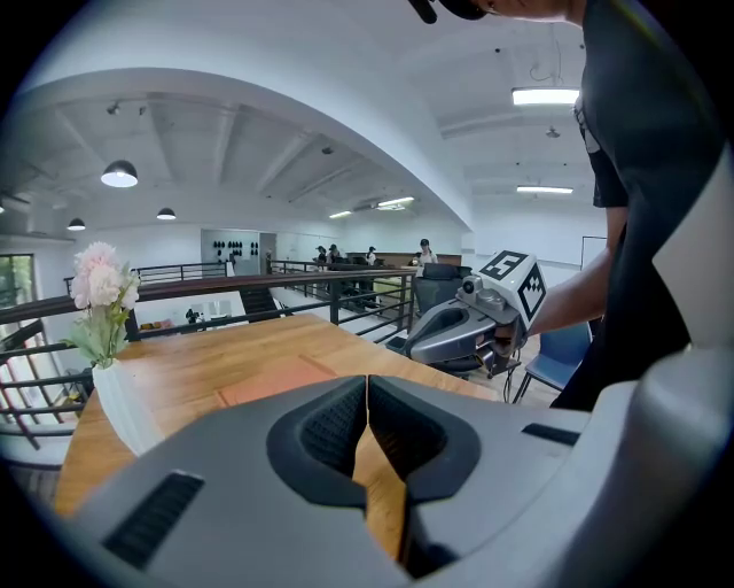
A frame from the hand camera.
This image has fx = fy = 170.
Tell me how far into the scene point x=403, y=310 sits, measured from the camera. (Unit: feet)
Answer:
8.3 feet
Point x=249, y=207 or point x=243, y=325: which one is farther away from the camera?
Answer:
Point x=249, y=207
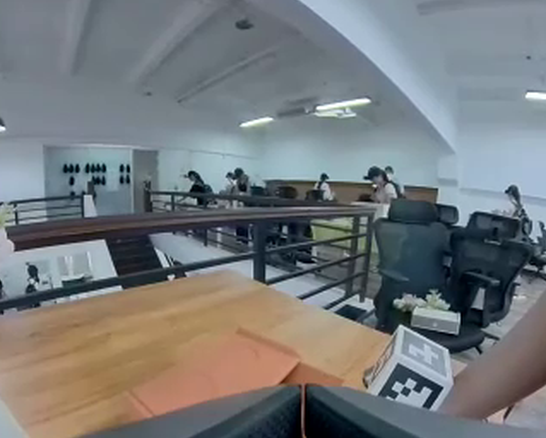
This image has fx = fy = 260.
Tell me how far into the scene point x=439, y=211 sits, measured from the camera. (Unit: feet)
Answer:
6.2 feet
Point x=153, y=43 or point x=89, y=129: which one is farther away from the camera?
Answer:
Point x=89, y=129
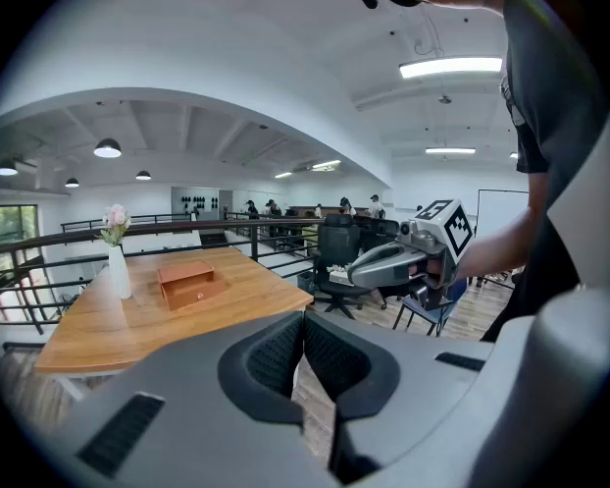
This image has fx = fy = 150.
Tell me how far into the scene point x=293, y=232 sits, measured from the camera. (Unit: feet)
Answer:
12.6 feet
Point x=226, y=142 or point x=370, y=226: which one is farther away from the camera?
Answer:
Point x=226, y=142
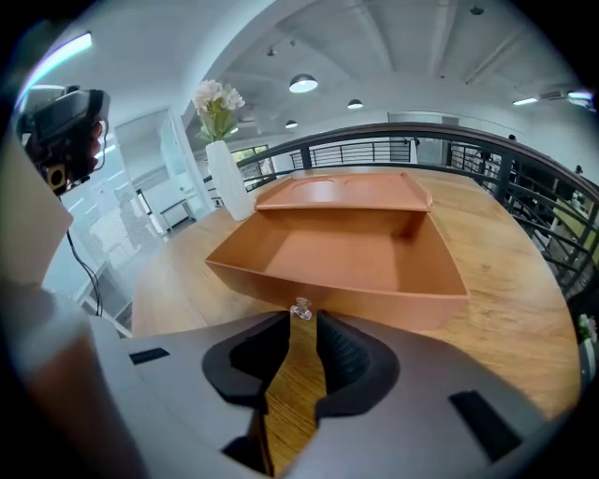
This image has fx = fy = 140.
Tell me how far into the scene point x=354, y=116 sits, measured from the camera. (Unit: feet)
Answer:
12.6 feet
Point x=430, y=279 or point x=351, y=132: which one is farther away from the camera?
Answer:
Point x=351, y=132
